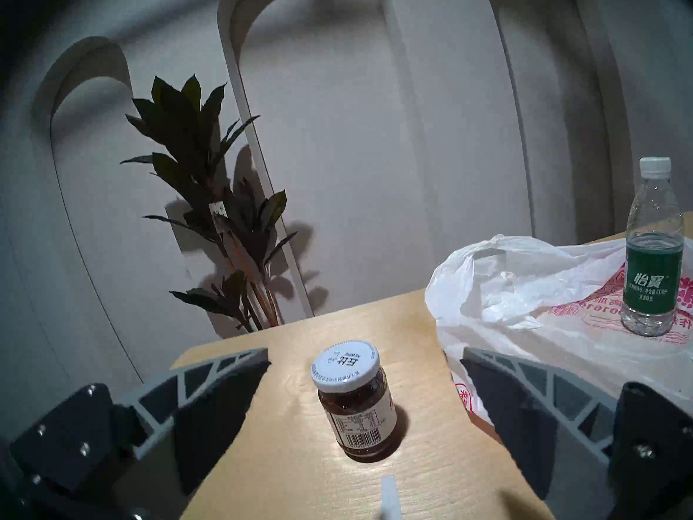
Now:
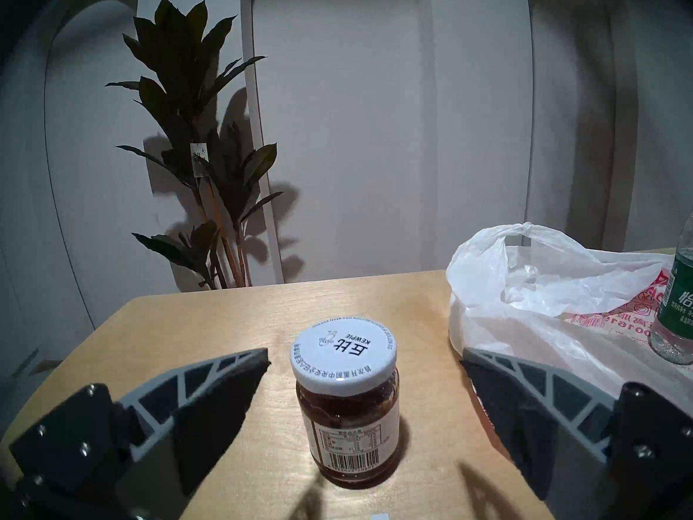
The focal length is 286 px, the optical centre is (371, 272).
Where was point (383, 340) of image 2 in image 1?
[368, 353]
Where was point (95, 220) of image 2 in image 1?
[130, 283]
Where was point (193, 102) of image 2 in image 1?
[204, 166]
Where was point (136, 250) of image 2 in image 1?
[175, 306]
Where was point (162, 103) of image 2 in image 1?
[176, 171]
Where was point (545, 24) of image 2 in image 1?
[512, 23]
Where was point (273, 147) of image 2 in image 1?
[282, 194]
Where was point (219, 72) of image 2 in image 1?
[222, 136]
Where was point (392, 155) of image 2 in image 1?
[392, 179]
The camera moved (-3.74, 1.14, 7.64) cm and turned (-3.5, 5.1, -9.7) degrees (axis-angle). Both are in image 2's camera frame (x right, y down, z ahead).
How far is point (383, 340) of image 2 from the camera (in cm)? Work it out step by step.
Match in image 1: (368, 353)
Lens distortion: small
With the camera's turn undone = (368, 353) rotated by (3.5, -5.1, 9.7) degrees = (331, 331)
Disparity in x = 331 - 383 = -52 px
Pixels from centre = 331 - 371 = -40 px
Depth = (focal length · move right - pixels from centre · move ahead) / disparity = (286 · (-3.74) - (-40) · 7.64) / (-52) = (-1069.64 - (-305.6)) / (-52) = -764.04 / (-52) = 14.7 cm
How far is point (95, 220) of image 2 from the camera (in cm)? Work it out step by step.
Match in image 1: (130, 283)
Lens distortion: too large to triangulate
Depth by eye ≈ 133.0 cm
